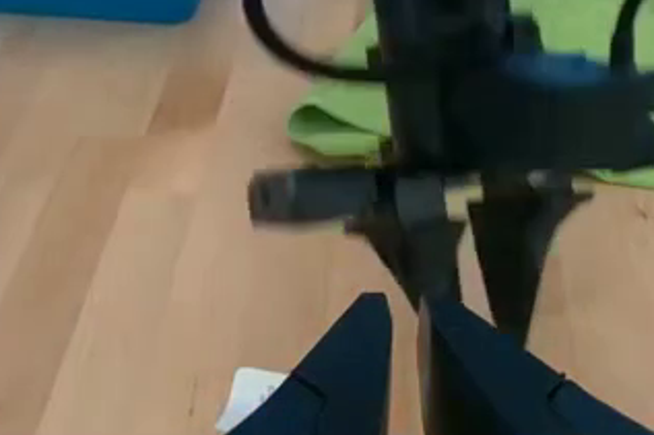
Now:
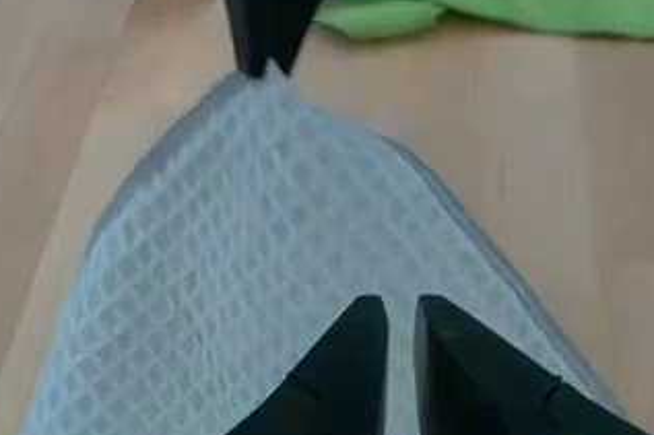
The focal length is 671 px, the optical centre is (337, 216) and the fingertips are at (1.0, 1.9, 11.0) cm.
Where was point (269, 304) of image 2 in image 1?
[265, 337]
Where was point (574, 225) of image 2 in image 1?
[475, 289]
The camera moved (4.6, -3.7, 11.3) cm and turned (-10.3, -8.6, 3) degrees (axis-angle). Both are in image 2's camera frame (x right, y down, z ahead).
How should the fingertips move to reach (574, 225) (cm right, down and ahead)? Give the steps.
Same point in image 1: (475, 289)
Lens distortion: small
Without the rotation = (475, 289) rotated by (10.3, 8.6, -3) degrees = (585, 158)
Parallax in y = 158 - 225 = -67 px
Pixels from centre = 158 - 216 = -58 px
Depth = (focal length · move down - pixels from centre · move ahead) / parallax = (671 · (-3.7) - (-58) · 11.3) / (-67) = (-2482.7 - (-655.4)) / (-67) = -1827.3 / (-67) = 27.3 cm
Right of the camera = (x - centre x) · depth / focal length = (574 - 337) · 27.3 / 671 = 9.6 cm
Down from the camera = (y - centre y) · depth / focal length = (225 - 216) · 27.3 / 671 = 0.4 cm
Offset = (right, down, depth) - fingertips = (9.6, 0.4, 27.3) - (1.0, 1.9, 11.0) = (8.6, -1.5, 16.3) cm
If I closed now, would that point be between the fingertips? no
